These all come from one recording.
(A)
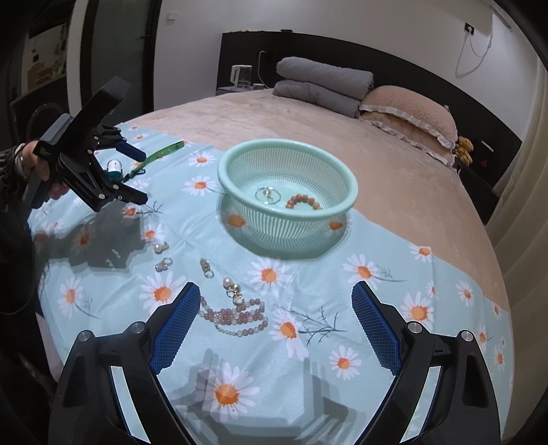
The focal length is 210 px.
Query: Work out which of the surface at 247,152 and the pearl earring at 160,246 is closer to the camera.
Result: the pearl earring at 160,246
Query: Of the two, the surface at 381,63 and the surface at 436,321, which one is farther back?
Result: the surface at 381,63
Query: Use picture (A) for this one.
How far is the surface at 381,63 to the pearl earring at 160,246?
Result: 69.9 inches
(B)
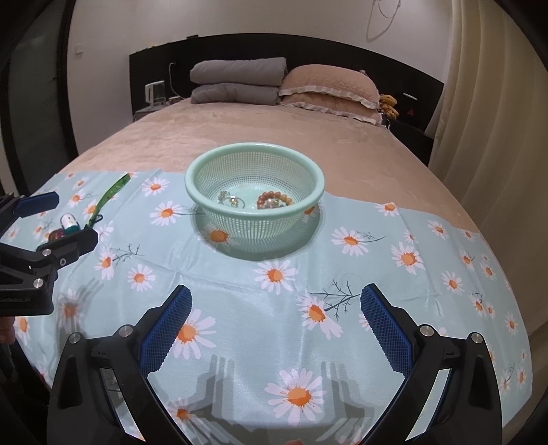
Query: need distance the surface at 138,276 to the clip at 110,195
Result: 9.7 inches
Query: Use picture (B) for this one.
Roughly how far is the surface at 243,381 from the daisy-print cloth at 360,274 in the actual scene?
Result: 8.0 inches
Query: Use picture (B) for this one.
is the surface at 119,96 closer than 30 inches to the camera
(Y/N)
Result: N
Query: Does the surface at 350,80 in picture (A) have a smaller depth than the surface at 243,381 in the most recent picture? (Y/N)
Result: N
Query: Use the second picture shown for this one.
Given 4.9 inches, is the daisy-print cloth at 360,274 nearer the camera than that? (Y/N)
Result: N
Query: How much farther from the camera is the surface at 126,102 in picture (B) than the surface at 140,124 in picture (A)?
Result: 36.4 inches
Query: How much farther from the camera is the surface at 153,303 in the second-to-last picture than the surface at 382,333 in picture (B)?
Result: 4.8 inches
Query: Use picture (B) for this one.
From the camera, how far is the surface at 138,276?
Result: 9.2 inches
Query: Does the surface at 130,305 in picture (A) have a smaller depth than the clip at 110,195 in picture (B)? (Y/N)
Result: Y
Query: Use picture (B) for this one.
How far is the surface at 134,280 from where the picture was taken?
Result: 9.0 inches
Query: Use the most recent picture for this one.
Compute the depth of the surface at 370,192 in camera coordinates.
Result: 17.3 inches
